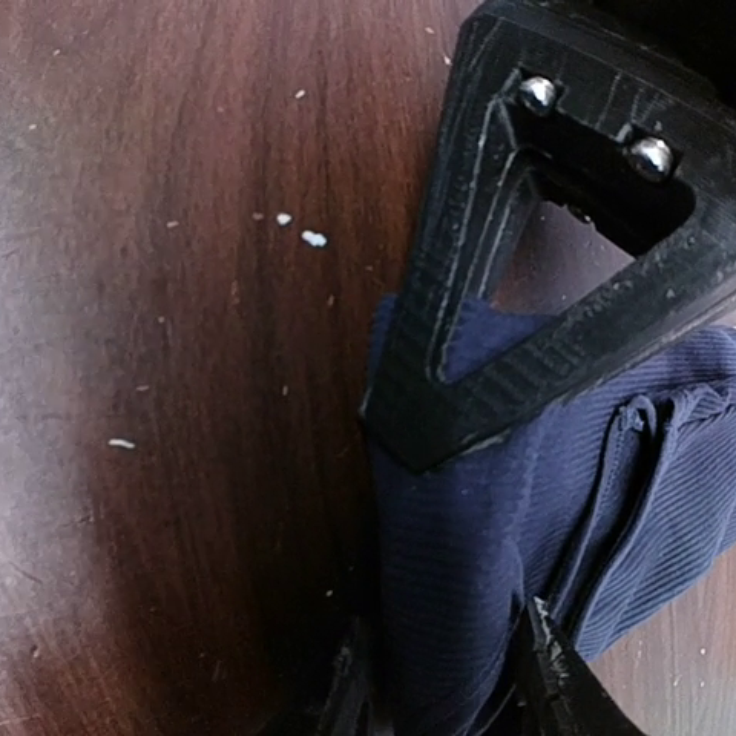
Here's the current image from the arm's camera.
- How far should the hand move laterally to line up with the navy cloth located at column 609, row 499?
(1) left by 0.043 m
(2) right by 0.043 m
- (2) right by 0.043 m
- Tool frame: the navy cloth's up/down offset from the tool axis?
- Up by 0.004 m.
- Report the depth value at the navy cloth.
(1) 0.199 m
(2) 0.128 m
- (2) 0.128 m
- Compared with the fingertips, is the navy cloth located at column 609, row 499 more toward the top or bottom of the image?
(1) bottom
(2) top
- (2) top
